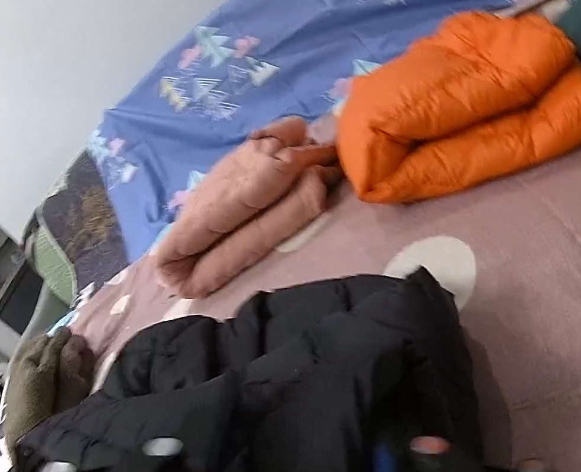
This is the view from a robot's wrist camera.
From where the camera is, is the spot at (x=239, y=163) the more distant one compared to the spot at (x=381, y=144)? yes
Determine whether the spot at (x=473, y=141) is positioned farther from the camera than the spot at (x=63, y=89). no
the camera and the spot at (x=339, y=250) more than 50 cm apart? no
